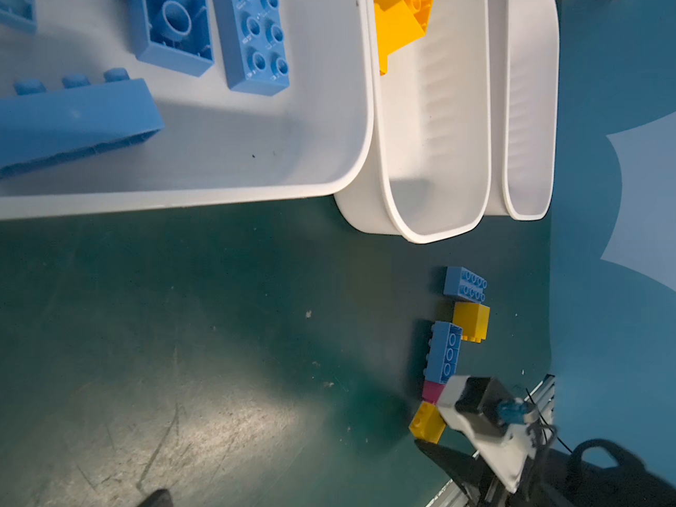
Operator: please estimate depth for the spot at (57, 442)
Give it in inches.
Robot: That's 6.5 in.
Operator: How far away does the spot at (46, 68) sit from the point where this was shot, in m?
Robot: About 0.167 m from the camera.
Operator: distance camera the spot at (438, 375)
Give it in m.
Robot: Estimated at 0.369 m.
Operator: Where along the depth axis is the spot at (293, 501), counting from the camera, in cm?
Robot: About 25.9 cm.
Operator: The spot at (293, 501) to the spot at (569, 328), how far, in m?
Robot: Close to 0.669 m.
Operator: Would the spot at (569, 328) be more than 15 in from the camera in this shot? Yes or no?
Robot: Yes.
